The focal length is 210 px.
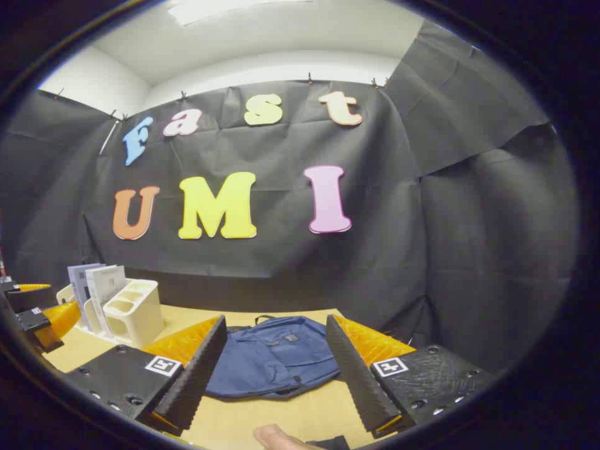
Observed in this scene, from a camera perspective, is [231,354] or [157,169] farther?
[157,169]

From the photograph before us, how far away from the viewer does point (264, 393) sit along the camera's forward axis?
0.234 metres

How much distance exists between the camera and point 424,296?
2.322ft

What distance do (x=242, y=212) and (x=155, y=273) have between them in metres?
0.516

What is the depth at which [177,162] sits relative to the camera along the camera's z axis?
79.9 cm

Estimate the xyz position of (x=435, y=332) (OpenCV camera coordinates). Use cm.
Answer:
(58.8, 47.1, 59.5)

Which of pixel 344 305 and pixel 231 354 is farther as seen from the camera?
pixel 344 305

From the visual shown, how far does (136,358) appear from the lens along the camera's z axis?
0.153 feet

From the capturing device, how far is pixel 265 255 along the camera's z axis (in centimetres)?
75.8

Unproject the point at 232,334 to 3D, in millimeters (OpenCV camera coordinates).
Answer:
(-182, 342, 472)

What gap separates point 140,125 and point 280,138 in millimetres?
877

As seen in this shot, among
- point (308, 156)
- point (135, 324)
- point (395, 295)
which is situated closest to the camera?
point (135, 324)

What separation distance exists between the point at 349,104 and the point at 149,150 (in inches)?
41.29

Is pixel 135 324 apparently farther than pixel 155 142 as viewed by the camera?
No

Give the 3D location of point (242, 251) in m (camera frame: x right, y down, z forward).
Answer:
(-0.220, 0.113, 0.761)

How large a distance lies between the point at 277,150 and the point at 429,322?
3.473 ft

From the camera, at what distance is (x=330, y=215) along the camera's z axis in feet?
2.487

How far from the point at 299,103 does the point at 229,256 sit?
0.900 metres

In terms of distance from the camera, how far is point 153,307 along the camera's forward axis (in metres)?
0.452

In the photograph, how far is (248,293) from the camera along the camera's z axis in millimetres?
754

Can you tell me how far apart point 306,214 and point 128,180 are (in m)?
0.923

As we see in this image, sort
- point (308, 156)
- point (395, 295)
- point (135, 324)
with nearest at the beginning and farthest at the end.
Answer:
1. point (135, 324)
2. point (395, 295)
3. point (308, 156)

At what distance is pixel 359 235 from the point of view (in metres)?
0.770
